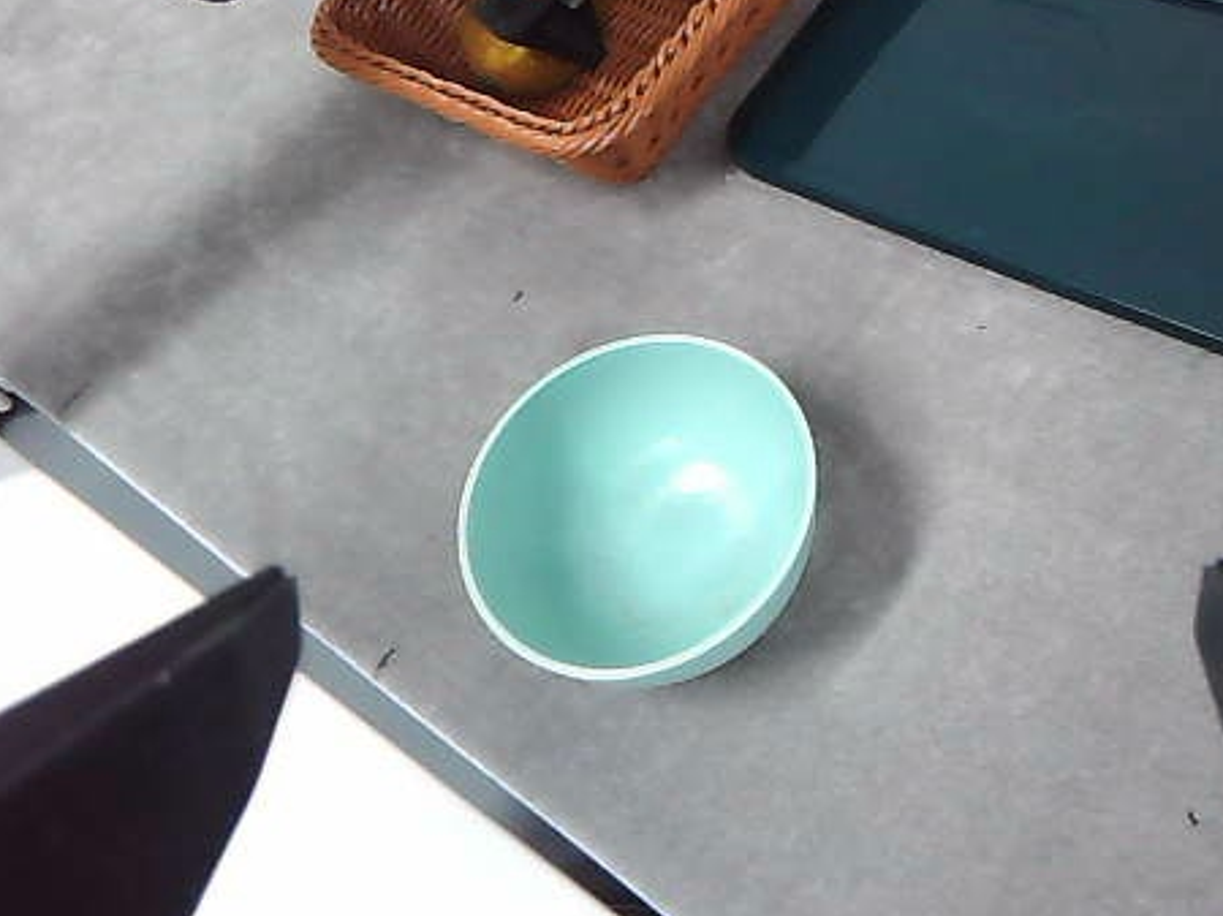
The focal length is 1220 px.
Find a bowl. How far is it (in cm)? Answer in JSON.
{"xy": [637, 501], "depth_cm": 44.2}
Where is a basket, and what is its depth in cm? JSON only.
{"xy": [675, 61], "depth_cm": 49.0}
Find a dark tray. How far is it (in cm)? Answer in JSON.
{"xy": [1205, 161], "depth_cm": 47.3}
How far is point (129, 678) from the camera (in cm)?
9.7
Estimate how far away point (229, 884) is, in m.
0.410
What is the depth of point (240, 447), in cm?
51.3
